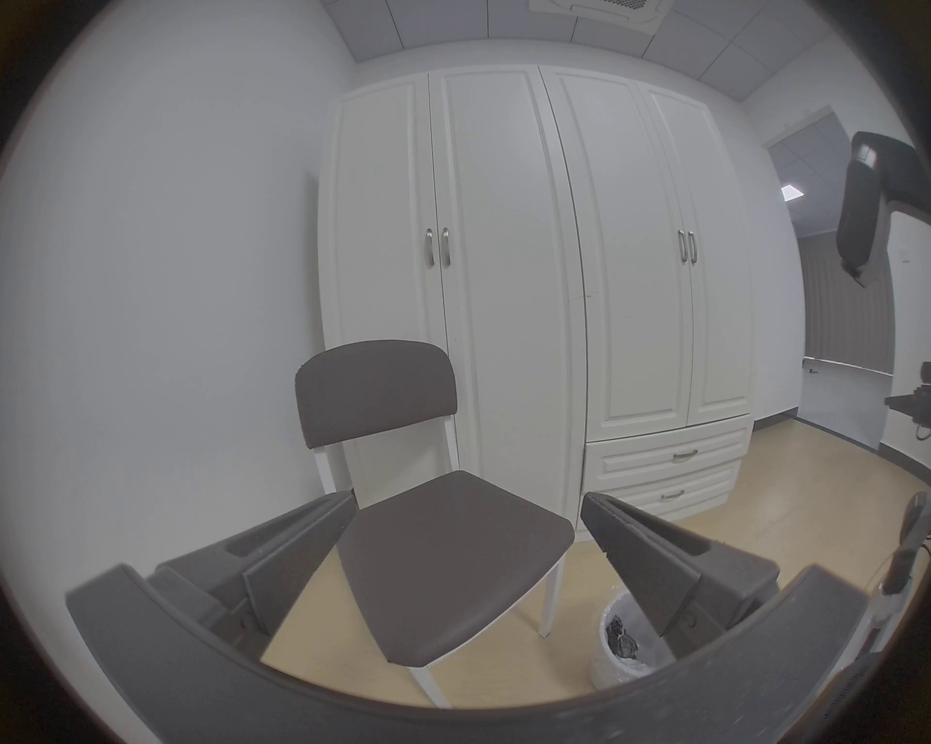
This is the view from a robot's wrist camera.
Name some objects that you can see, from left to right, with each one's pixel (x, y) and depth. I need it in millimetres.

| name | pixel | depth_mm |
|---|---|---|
| brown chair | [429, 566] | 348 |
| white wardrobe | [572, 241] | 630 |

